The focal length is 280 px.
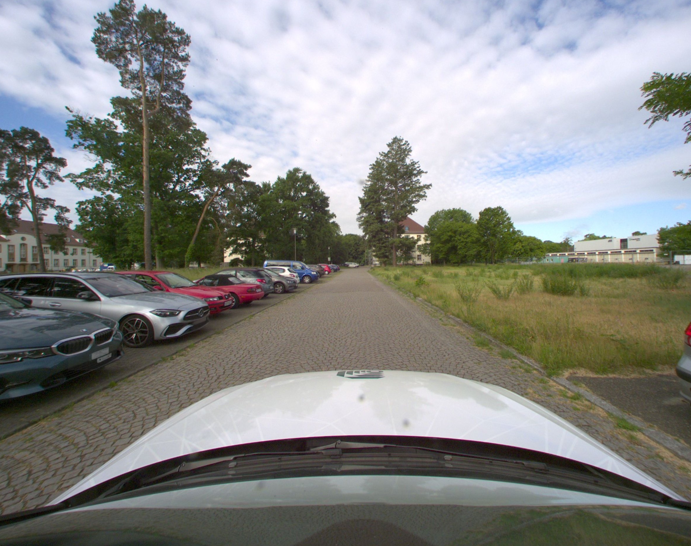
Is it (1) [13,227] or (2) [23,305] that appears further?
(1) [13,227]

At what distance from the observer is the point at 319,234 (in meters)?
72.8

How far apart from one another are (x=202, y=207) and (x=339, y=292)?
4953 centimetres

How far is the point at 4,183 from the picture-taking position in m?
41.0

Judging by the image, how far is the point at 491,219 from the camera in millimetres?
53231

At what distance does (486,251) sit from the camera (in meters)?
54.7

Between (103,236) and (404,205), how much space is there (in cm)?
6407

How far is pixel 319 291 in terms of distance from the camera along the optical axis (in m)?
16.5

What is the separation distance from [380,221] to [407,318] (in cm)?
5889

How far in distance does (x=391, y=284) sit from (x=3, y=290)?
18976 millimetres

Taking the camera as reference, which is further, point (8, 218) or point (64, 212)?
point (64, 212)

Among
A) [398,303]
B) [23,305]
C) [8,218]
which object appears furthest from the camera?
[8,218]

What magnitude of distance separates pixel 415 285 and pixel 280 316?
8802mm

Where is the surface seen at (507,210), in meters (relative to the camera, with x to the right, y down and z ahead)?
(30.03, -11.33, 50.90)

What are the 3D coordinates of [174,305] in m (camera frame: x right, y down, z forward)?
(-3.54, 0.67, 6.09)

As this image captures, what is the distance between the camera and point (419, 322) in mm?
7424

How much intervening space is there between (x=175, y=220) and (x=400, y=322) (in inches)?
1916

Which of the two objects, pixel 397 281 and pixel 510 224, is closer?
pixel 397 281

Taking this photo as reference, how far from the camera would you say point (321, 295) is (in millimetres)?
14203

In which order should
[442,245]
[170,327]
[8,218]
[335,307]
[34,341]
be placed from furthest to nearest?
1. [442,245]
2. [8,218]
3. [335,307]
4. [170,327]
5. [34,341]

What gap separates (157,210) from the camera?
42354mm

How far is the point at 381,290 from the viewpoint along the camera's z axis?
16.3m

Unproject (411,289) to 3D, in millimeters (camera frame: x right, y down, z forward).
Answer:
(3463, 830, 14649)
